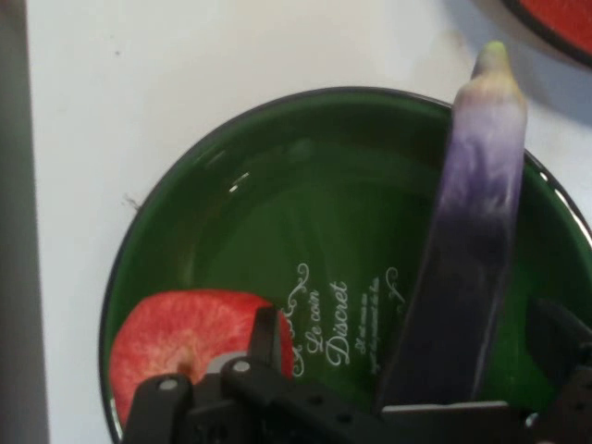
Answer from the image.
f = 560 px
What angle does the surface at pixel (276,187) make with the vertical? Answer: ~76°
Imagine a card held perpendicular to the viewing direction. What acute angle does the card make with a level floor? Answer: ~17°
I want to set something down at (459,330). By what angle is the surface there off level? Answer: ~8°
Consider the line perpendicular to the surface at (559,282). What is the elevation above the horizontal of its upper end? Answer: ~34°
